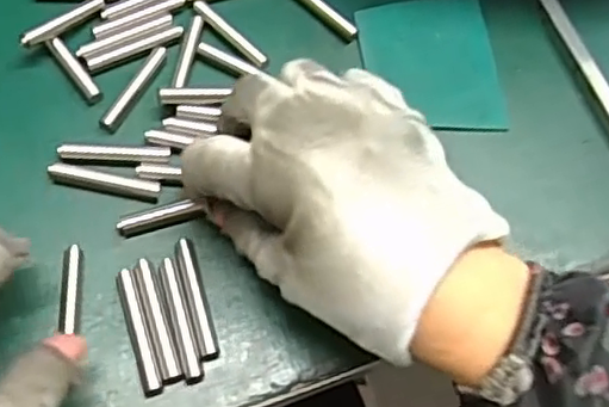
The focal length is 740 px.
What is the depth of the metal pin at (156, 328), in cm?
28.8
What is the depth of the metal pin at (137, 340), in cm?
28.6
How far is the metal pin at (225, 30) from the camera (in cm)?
35.8
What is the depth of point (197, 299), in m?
0.292
